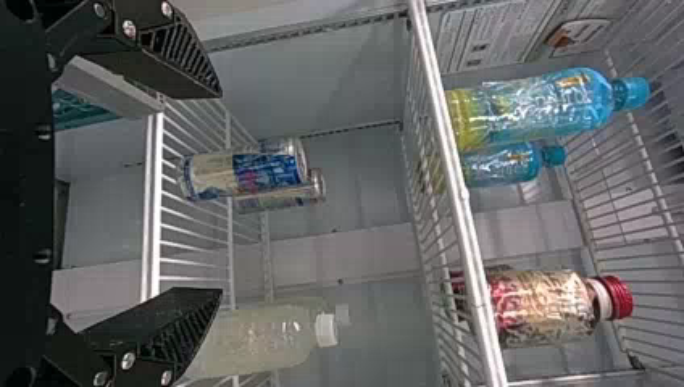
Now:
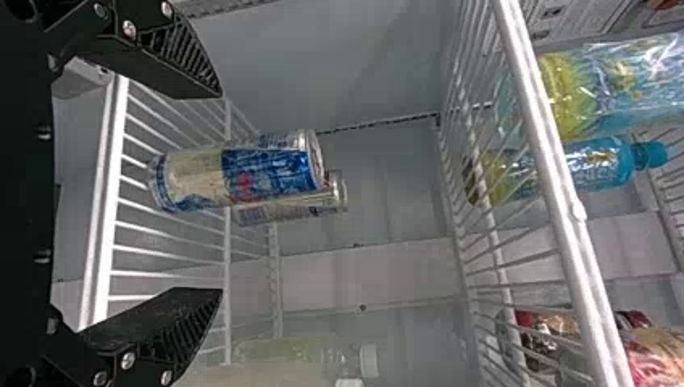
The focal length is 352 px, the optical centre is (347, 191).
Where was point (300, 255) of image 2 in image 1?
[288, 240]
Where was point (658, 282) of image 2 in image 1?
[572, 256]
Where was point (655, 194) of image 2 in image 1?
[570, 186]
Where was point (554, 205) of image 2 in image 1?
[450, 190]
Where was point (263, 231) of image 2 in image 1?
[257, 219]
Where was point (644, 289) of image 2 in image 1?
[561, 260]
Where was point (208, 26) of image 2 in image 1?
[216, 58]
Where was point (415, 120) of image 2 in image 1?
[382, 126]
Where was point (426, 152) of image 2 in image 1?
[392, 152]
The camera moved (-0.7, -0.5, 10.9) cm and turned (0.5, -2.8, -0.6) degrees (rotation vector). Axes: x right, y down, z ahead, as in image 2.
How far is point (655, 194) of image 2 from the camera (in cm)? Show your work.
Match in image 1: (570, 186)
Lens distortion: small
Without the rotation = (570, 186) rotated by (-0.5, 2.8, 0.6) degrees = (595, 191)
Shift in x = 595 − 655 = -60 px
Pixels from centre = 595 − 347 = 248 px
Depth = (focal length × move right − pixels from centre × move ahead) ÷ shift = (352 × (-0.7) − 248 × 10.9) ÷ (-60) = (-246.4 − 2703.2) ÷ (-60) = -2949.6 ÷ (-60) = 49.2 cm
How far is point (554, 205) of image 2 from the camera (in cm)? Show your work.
Match in image 1: (450, 190)
Lens distortion: small
Without the rotation = (450, 190) rotated by (-0.5, 2.8, 0.6) degrees = (469, 194)
Shift in x = 469 − 554 = -85 px
Pixels from centre = 469 − 347 = 122 px
Depth = (focal length × move right − pixels from centre × move ahead) ÷ shift = (352 × (-0.7) − 122 × 10.9) ÷ (-85) = (-246.4 − 1329.8) ÷ (-85) = -1576.2 ÷ (-85) = 18.5 cm
